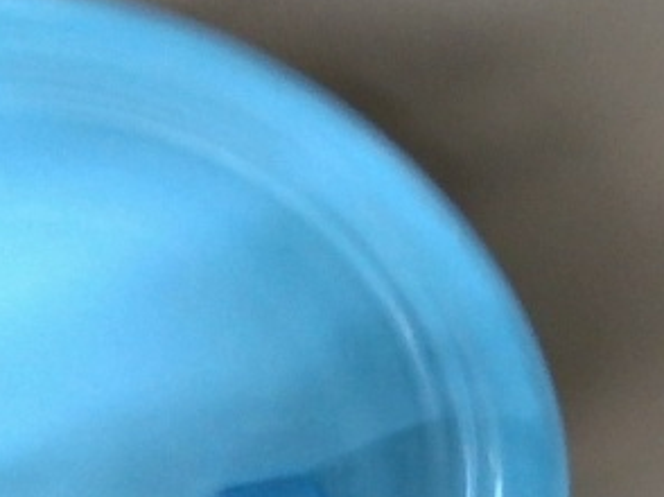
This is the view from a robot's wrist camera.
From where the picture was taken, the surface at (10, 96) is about 14.6 cm away.
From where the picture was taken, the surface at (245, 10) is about 15.3 cm away.
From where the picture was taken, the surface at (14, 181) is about 15.4 cm away.
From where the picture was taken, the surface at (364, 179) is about 14.2 cm away.
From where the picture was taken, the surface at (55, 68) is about 14.2 cm away.
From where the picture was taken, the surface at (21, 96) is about 14.6 cm away.
